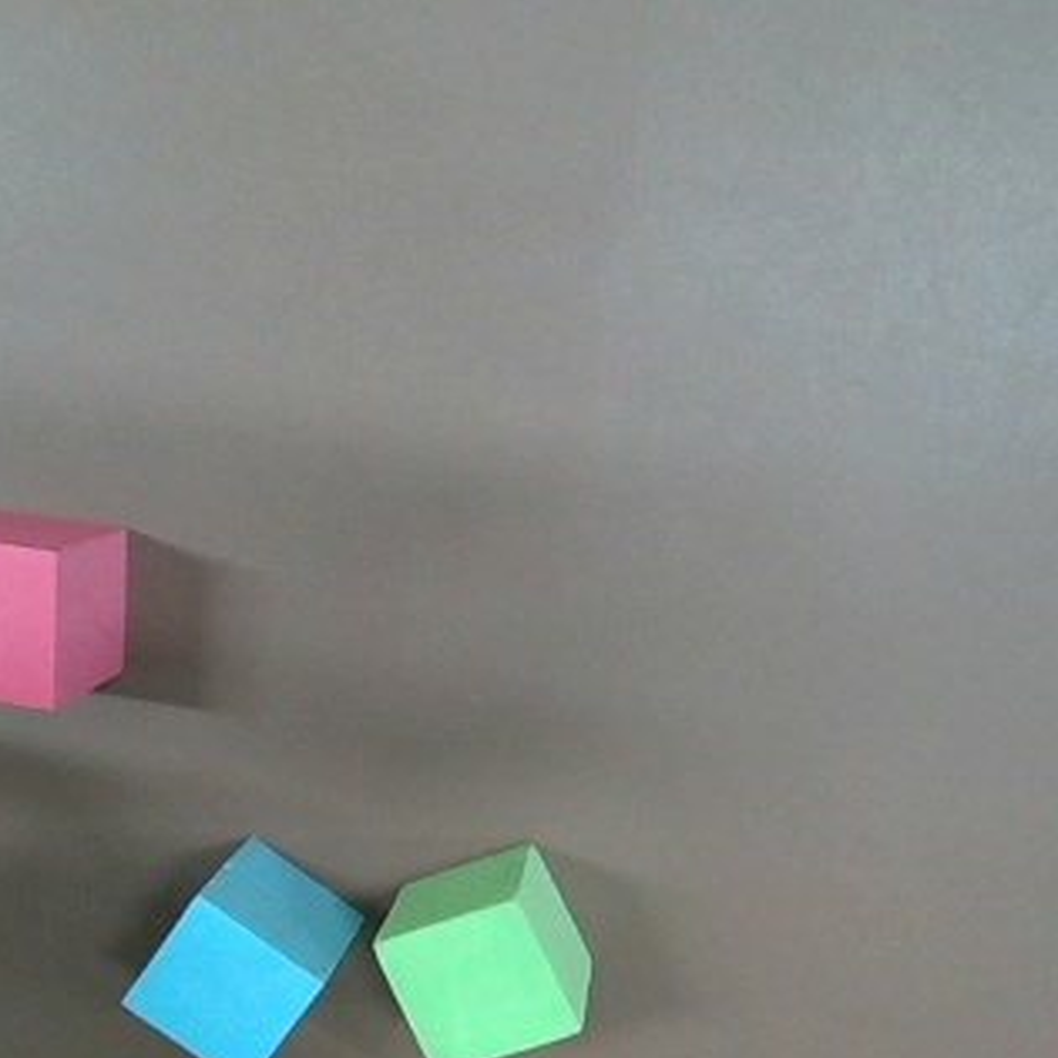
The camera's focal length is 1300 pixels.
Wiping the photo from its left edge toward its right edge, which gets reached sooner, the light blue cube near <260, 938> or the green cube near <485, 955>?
the light blue cube
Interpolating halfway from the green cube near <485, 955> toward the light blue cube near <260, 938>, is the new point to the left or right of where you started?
left
